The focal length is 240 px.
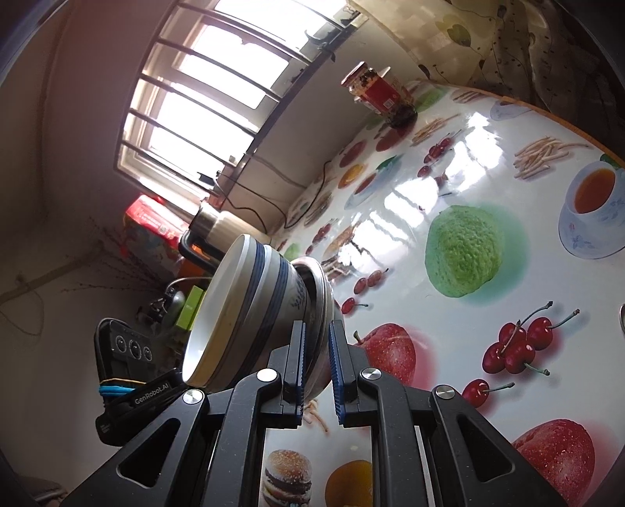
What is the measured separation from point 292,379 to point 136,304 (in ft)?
4.353

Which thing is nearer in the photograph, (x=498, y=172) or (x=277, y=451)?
(x=498, y=172)

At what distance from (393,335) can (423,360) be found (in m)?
0.039

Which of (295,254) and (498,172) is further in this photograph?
(295,254)

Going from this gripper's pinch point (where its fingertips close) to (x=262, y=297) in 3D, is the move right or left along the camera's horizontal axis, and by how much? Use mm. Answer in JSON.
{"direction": "left", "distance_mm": 26}

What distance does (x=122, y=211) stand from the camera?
82.7 centimetres

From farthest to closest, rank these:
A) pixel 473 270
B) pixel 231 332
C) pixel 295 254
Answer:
pixel 295 254, pixel 473 270, pixel 231 332

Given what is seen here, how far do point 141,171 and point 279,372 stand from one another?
44.01 inches

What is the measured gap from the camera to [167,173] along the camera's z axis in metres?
0.839

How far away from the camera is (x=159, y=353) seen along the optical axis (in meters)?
1.014

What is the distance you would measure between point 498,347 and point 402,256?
0.133 m

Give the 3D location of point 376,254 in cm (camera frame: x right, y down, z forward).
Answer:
(7.1, -1.1, 26.0)

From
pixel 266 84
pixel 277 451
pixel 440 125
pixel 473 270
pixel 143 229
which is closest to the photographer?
pixel 473 270

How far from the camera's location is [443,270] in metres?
0.172

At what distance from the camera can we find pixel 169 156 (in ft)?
2.567

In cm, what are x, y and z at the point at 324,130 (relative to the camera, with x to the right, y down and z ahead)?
(3.4, -38.0, 60.6)

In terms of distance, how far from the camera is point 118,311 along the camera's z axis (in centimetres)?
95.9

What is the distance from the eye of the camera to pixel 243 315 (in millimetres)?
111

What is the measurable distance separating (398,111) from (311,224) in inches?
11.41

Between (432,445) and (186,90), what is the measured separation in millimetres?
965

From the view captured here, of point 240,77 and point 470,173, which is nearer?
point 470,173

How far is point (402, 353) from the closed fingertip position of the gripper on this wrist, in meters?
0.084

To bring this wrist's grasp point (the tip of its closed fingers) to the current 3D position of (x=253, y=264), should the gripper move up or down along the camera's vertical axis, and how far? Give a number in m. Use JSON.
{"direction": "up", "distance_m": 0.037}

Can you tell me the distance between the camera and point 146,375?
19.3cm

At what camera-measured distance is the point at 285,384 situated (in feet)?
0.250

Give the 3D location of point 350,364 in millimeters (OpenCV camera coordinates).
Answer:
(15, 38, 84)

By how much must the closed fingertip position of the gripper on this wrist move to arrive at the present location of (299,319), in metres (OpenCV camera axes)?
(-0.008, -0.006, 0.000)
